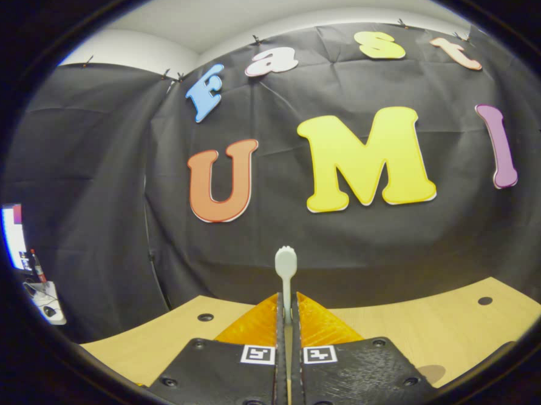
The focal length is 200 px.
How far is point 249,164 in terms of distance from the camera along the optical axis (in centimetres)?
67.5

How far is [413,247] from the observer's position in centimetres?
41.1

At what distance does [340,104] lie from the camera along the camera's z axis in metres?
0.532

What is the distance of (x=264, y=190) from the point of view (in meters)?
0.635

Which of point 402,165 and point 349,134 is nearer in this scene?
point 402,165

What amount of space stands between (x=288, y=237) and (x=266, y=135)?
1.346 feet

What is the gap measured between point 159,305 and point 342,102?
4.185 ft

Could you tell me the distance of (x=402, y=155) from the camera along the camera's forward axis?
439 millimetres

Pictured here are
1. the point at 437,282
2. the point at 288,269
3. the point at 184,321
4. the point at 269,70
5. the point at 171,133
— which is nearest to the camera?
the point at 288,269

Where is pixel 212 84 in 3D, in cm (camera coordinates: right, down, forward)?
(-33.6, -73.2, 84.5)

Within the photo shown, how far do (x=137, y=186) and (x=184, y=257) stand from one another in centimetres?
50.4

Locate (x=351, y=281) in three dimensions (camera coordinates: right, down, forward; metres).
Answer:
(0.227, 0.255, 0.476)

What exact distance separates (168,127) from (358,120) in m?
0.965

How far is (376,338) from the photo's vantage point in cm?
5.9

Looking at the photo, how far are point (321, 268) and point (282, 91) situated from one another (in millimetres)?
727

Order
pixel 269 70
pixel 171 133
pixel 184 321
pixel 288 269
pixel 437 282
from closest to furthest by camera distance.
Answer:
pixel 288 269
pixel 437 282
pixel 184 321
pixel 269 70
pixel 171 133

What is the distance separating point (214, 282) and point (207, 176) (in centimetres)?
47.4

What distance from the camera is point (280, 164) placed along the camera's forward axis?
62.3 centimetres

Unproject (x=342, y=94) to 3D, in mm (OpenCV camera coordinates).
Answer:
(232, -423, 532)

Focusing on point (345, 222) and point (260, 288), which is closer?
point (345, 222)

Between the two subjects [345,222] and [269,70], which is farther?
[269,70]

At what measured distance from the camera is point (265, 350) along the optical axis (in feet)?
0.207

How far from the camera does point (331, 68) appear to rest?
0.553m
